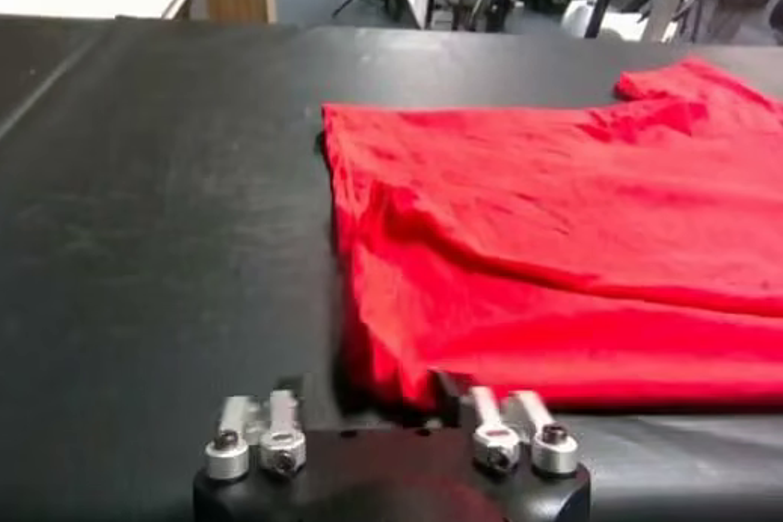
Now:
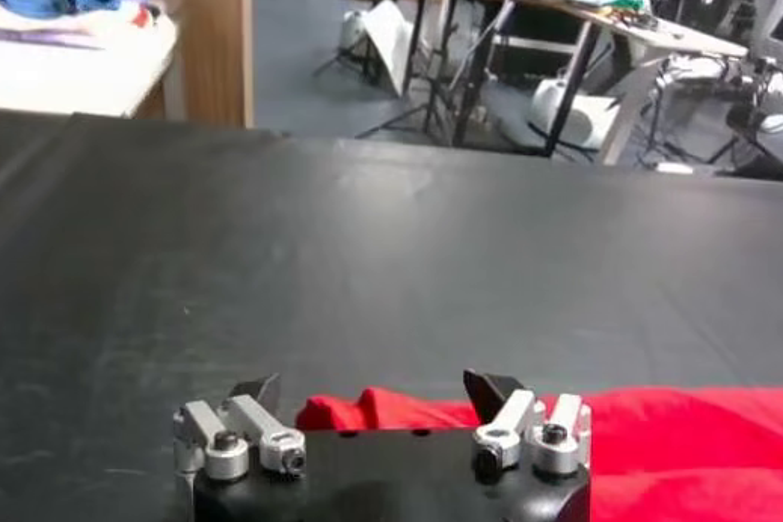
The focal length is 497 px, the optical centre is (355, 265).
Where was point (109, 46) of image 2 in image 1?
out of view
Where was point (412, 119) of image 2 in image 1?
hidden
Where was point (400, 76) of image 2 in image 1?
[422, 8]
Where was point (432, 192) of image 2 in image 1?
[449, 65]
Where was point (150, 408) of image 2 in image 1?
[213, 210]
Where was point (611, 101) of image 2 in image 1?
[642, 15]
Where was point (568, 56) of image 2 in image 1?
out of view
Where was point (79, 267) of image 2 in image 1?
[141, 125]
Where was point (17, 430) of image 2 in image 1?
[112, 224]
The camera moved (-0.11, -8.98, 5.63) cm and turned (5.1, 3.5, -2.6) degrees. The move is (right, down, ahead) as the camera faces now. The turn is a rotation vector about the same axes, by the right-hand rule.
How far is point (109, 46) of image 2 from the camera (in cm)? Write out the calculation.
Match in image 1: out of view, so can't triangulate
Depth ~ 72.4 cm
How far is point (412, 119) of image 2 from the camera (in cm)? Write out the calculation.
Match in image 1: hidden, so can't triangulate
Depth ~ 275.1 cm
